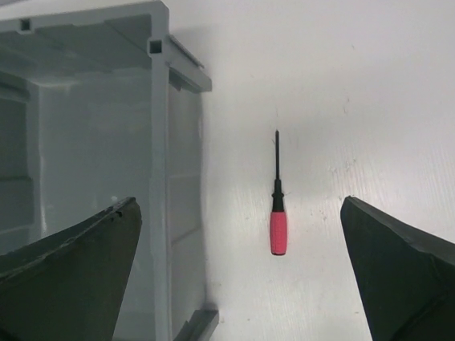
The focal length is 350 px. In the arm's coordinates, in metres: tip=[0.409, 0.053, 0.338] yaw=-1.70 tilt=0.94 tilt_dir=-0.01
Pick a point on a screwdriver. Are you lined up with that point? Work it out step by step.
Screwdriver: pixel (278, 216)
Going straight down, the gripper lands at: (283, 183)
Error right in the image ~ -0.007 m
Error up in the image ~ -0.042 m
Image right, in the arm's axes = (cos(yaw), sin(yaw)) = (cos(-1.70), sin(-1.70)) = (-0.129, -0.992)
Image up, in the arm's axes = (-sin(yaw), cos(yaw)) = (0.992, -0.129)
Move = error right * image right + error up * image up = -0.007 * (-0.129, -0.992) + (-0.042) * (0.992, -0.129) = (-0.041, 0.012) m
Goal = tip + move = (0.409, 0.053) + (-0.041, 0.012) = (0.368, 0.065) m
Distance to move = sqrt((-0.041)**2 + 0.012**2) = 0.043 m
Lined up (within 0.02 m)? 0.043 >= 0.02, so no
